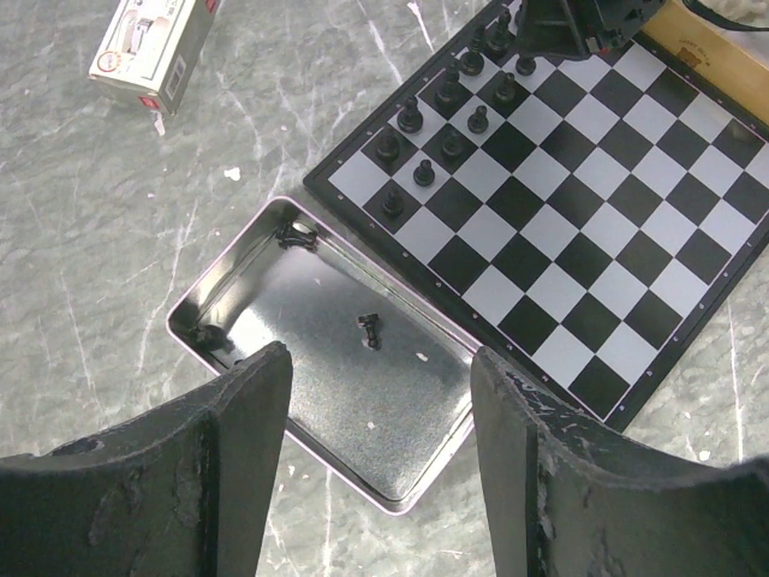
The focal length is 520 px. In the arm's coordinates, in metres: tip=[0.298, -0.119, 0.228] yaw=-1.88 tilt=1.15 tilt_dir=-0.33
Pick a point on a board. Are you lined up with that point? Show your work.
Board: at (580, 237)
Where the gripper would land if it went straight down: (381, 397)
Gap right in the picture: about 0.143 m
Gap up in the picture: about 0.114 m
Picture right, in the arm's axes = (cos(yaw), sin(yaw)) = (cos(-1.88), sin(-1.88)) = (-0.304, -0.953)
Picture up, in the arm's axes = (-sin(yaw), cos(yaw)) = (0.953, -0.304)
Move = gap right * picture right + gap up * picture up = 0.143 * (-0.304, -0.953) + 0.114 * (0.953, -0.304) = (0.065, -0.171) m
New position = tip + move = (0.298, -0.119) + (0.065, -0.171) = (0.363, -0.290) m
Length of the move = sqrt(0.065^2 + (-0.171)^2) = 0.183 m
Lined up (within 0.02 m)? 0.183 >= 0.02, so no
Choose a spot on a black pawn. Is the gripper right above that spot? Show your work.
Black pawn: at (425, 173)
Where the gripper would land if it went straight down: (381, 397)
Gap right in the picture: about 0.029 m
Gap up in the picture: about 0.157 m
Picture right, in the arm's axes = (cos(yaw), sin(yaw)) = (cos(-1.88), sin(-1.88)) = (-0.304, -0.953)
Picture up, in the arm's axes = (-sin(yaw), cos(yaw)) = (0.953, -0.304)
Move = gap right * picture right + gap up * picture up = 0.029 * (-0.304, -0.953) + 0.157 * (0.953, -0.304) = (0.141, -0.075) m
New position = tip + move = (0.298, -0.119) + (0.141, -0.075) = (0.439, -0.194) m
Length of the move = sqrt(0.141^2 + (-0.075)^2) = 0.160 m
Lined up (within 0.02 m)? 0.160 >= 0.02, so no
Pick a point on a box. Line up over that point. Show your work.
Box: at (149, 51)
Where the gripper would land if it went straight down: (381, 397)
Gap right in the picture: about -0.175 m
Gap up in the picture: about 0.245 m
Picture right, in the arm's axes = (cos(yaw), sin(yaw)) = (cos(-1.88), sin(-1.88)) = (-0.304, -0.953)
Picture up, in the arm's axes = (-sin(yaw), cos(yaw)) = (0.953, -0.304)
Move = gap right * picture right + gap up * picture up = -0.175 * (-0.304, -0.953) + 0.245 * (0.953, -0.304) = (0.287, 0.092) m
New position = tip + move = (0.298, -0.119) + (0.287, 0.092) = (0.585, -0.027) m
Length of the move = sqrt(0.287^2 + 0.092^2) = 0.301 m
Already lined up (within 0.02 m)? 0.301 >= 0.02, so no
